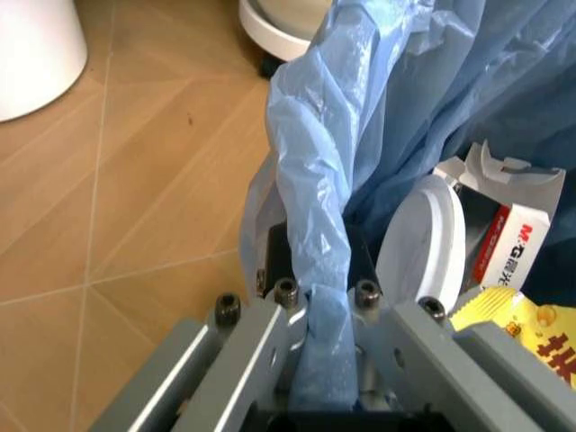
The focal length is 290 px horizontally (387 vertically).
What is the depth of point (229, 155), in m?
0.64
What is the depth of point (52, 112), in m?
0.63
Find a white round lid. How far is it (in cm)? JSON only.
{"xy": [423, 251], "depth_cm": 14.7}
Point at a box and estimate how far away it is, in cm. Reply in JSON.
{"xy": [508, 195], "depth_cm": 16.5}
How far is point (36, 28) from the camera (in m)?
0.57
